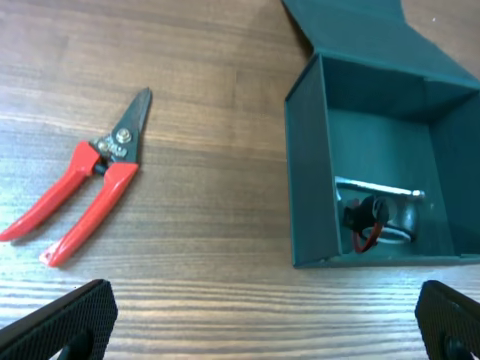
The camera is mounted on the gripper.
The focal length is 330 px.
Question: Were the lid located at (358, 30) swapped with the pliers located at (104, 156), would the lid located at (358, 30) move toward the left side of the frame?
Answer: yes

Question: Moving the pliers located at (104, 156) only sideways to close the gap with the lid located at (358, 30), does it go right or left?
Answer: right

